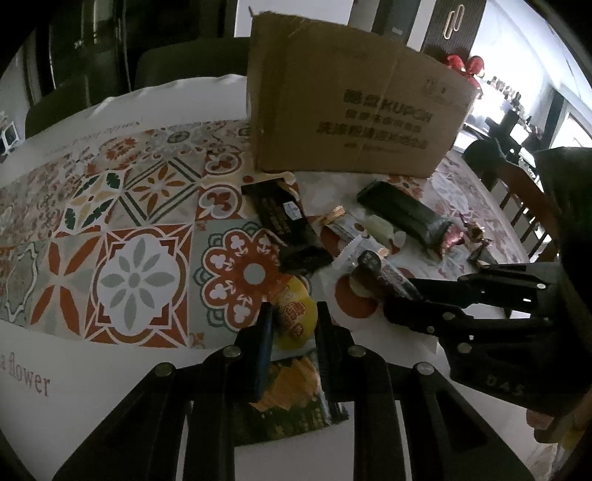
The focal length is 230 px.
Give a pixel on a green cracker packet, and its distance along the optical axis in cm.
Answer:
[292,392], 10.6 cm

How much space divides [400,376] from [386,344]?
7.8cm

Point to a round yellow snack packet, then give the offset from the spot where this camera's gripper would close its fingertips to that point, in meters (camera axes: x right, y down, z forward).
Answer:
(300, 322), offset (0.004, 0.001, -0.020)

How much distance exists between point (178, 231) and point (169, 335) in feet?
0.269

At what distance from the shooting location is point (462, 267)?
18.6 cm

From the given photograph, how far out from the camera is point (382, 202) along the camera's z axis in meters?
0.197

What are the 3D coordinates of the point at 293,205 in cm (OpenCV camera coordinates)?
(0.1, -3.6, 17.7)

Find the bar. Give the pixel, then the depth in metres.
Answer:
(374, 265), 0.149 metres

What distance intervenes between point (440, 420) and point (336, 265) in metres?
0.127

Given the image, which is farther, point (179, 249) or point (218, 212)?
point (218, 212)

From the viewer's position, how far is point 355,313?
14.7 centimetres

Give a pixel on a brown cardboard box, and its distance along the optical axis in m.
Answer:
(352, 111), 0.163 m

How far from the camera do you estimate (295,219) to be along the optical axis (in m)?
0.170

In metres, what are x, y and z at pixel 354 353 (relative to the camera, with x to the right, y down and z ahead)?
(0.022, 0.037, 0.074)

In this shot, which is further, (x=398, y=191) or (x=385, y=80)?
(x=398, y=191)

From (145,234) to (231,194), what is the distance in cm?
8.2

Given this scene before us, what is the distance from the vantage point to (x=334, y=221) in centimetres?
18.1

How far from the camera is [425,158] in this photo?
8.75 inches

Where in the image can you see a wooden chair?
(525, 200)

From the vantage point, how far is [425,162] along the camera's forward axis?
0.754ft

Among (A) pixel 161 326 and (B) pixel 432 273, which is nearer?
(A) pixel 161 326

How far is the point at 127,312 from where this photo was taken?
4.80 inches

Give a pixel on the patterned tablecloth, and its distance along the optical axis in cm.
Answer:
(141,281), 13.6 cm
